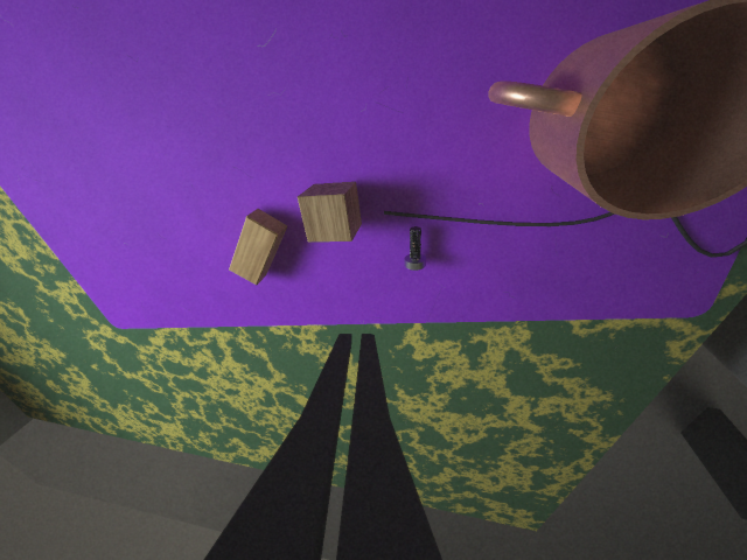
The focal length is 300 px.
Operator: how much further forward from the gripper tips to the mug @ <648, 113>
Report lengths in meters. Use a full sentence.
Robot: The forward distance from the fingertips along the gripper's axis to the mug @ <648, 113> is 0.083 meters.
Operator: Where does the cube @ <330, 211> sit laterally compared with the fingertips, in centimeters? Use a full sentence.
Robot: Relative to the jaws, the side-to-side position of the cube @ <330, 211> is 2.5 centimeters left.
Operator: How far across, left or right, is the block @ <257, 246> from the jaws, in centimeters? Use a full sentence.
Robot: Relative to the jaws, the side-to-side position of the block @ <257, 246> is 9.9 centimeters left.
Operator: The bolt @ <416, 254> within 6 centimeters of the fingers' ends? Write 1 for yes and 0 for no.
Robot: 0
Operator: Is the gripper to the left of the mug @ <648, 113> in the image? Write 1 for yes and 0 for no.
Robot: 1
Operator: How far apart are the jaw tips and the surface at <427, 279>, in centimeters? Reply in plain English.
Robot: Straight-line range from the fingertips to the surface at <427, 279>: 14.6 centimeters.
